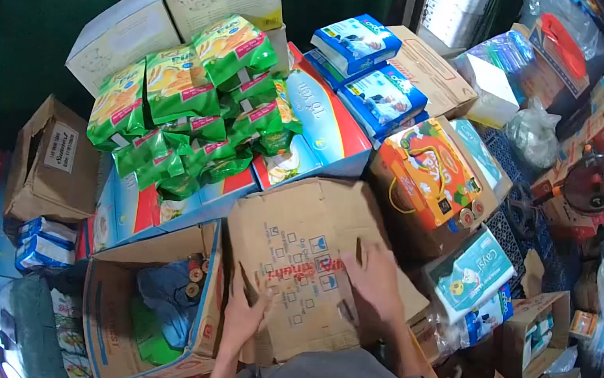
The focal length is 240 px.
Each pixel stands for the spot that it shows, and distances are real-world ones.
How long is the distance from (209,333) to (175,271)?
385 millimetres

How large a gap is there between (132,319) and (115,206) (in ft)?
1.244

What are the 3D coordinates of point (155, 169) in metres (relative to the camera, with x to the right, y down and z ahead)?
(-0.282, -0.040, 0.407)

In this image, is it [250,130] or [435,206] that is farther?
[435,206]

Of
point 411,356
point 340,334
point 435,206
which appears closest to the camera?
point 411,356

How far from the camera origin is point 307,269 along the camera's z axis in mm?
491

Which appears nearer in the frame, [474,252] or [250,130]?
[250,130]

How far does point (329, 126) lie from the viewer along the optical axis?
609 mm

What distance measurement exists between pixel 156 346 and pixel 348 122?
2.956 feet

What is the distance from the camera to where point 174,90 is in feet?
1.011

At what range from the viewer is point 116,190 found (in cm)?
56.3

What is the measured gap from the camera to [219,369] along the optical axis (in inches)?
13.53

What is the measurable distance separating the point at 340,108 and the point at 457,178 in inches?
14.21

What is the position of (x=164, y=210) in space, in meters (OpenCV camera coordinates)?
(-0.340, 0.050, 0.531)

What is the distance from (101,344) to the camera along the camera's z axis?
386 millimetres

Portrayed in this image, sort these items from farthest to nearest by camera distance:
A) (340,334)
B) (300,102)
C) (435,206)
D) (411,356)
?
(300,102) → (435,206) → (340,334) → (411,356)

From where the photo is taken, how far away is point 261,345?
1.417 ft

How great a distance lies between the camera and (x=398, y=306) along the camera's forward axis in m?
0.406

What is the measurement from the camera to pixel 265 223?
0.518 m

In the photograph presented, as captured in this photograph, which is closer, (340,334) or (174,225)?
(340,334)

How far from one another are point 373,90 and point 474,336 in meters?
0.808

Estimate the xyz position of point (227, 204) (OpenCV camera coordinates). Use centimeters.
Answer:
(-18.0, 3.8, 57.2)

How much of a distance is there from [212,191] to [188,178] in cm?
7.0
